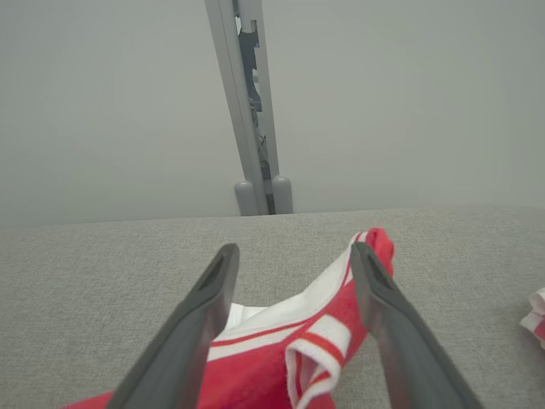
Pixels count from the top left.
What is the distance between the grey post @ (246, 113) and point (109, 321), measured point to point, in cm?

~38.8 cm

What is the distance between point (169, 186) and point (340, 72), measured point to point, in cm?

~40.0 cm

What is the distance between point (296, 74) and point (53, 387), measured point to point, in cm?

~46.2 cm

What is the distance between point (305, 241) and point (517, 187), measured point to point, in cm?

~57.1 cm

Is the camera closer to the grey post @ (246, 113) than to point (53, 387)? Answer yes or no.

No

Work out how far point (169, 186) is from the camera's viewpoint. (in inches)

~23.6 in

